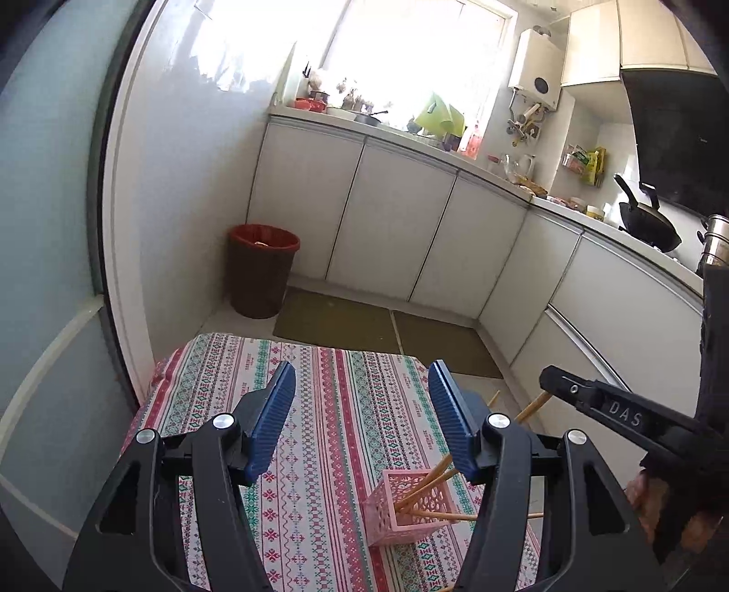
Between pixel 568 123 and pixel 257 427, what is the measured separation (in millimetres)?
1942

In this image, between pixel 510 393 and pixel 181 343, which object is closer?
pixel 181 343

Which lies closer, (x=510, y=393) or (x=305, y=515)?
(x=305, y=515)

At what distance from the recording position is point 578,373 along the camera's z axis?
2.303ft

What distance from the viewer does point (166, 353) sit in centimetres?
60.7

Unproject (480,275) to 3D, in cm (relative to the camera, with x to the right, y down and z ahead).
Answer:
(56.2, -11.1, 127.8)

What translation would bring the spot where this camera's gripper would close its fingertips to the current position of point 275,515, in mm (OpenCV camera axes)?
(-111, 235, 128)

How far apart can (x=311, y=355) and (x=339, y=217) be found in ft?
2.404

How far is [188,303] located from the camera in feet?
2.337

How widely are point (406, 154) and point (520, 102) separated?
1101 millimetres

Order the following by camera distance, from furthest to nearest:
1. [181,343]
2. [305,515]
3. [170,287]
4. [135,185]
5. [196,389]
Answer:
1. [181,343]
2. [170,287]
3. [196,389]
4. [305,515]
5. [135,185]

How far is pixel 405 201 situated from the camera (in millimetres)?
1097

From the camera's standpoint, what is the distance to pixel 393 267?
4.086 ft

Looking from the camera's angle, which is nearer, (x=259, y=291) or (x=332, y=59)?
(x=259, y=291)

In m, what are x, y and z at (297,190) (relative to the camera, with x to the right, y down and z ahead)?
(-0.271, -0.433, 1.053)

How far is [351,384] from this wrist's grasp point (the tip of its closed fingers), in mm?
396

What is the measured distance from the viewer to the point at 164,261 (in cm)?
51.3

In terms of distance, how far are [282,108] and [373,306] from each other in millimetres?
984

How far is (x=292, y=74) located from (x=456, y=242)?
103.4cm

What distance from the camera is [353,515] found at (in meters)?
0.289

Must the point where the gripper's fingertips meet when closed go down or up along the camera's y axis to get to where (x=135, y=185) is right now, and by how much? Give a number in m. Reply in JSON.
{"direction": "up", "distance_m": 0.168}

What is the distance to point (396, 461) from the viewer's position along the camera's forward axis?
387 mm

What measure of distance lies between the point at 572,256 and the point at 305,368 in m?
0.978

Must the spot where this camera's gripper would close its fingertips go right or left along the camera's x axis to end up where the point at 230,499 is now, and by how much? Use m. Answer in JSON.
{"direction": "left", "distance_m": 0.031}

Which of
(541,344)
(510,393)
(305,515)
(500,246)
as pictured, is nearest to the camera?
(305,515)

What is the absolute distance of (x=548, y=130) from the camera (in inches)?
50.10

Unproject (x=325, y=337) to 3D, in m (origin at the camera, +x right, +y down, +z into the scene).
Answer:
(-0.147, 0.148, 1.057)
